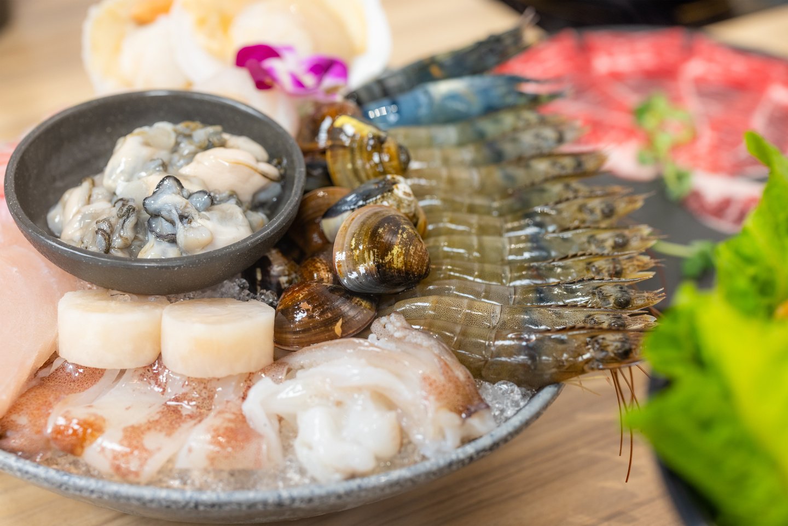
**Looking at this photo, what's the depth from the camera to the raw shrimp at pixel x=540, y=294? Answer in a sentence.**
In this image, the depth of the raw shrimp at pixel x=540, y=294 is roughly 365 millimetres.

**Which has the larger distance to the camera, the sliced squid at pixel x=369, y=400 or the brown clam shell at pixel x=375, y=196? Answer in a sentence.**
Given the sliced squid at pixel x=369, y=400 and the brown clam shell at pixel x=375, y=196, the farther one from the lens is the brown clam shell.

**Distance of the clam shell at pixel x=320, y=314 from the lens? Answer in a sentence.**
By my estimate, the clam shell at pixel x=320, y=314 is 344 millimetres from the camera.

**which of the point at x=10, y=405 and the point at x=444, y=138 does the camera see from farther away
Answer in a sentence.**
Comparing how far the point at x=10, y=405 and the point at x=444, y=138 are from the camera, the farther is the point at x=444, y=138.

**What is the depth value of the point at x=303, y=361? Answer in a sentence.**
The distance between the lens and the point at x=303, y=361 is 336 millimetres.

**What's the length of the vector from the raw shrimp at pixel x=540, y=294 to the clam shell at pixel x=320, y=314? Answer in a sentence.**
Measured point to point, the raw shrimp at pixel x=540, y=294 and the clam shell at pixel x=320, y=314 are 83 millimetres apart.

